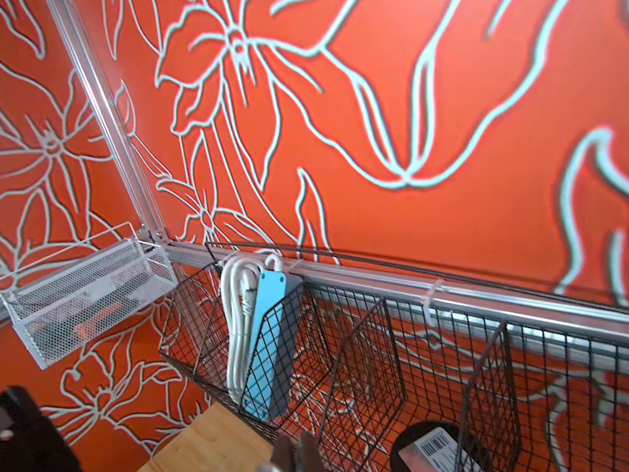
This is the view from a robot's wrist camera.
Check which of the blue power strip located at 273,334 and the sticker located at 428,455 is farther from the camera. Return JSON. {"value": "blue power strip"}
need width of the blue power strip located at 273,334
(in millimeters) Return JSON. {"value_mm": 50}
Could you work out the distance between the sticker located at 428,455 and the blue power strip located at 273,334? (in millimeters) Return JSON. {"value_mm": 185}
